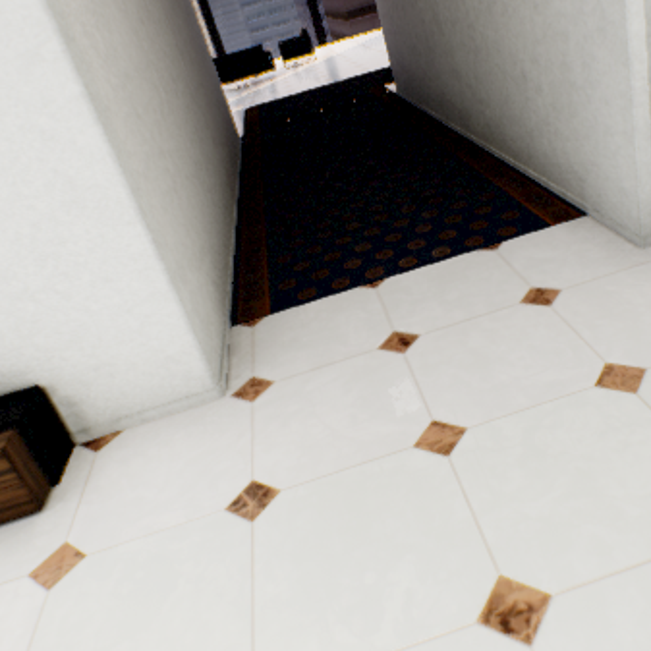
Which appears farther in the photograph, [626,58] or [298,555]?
[626,58]

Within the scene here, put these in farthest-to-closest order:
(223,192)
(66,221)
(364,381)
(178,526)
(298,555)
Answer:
(223,192), (364,381), (66,221), (178,526), (298,555)

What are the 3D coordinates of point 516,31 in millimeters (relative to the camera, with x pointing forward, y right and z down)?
(3787, 1255, -1924)

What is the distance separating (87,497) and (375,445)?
1249 millimetres

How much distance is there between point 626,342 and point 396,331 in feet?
3.60

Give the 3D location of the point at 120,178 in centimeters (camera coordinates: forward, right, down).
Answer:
(258, -83, -62)

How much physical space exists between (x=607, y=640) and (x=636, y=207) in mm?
2220

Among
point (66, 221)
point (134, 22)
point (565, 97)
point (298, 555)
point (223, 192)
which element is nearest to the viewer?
point (298, 555)

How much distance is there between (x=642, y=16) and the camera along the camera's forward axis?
2573 mm

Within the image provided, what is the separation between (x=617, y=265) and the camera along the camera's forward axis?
3.06m

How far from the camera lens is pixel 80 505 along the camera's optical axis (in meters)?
2.74

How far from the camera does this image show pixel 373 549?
2.07 meters

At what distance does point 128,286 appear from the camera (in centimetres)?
281

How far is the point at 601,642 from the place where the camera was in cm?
160

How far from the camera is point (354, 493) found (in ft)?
7.57

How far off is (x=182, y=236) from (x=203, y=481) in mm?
1302

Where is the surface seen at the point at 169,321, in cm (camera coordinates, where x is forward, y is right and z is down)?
(290, -70, -3)

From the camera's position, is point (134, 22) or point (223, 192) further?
point (223, 192)

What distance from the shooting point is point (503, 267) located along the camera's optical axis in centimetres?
339

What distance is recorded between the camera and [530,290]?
3.10 metres

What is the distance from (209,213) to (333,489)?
8.23ft

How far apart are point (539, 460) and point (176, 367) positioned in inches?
67.3

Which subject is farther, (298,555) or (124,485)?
(124,485)
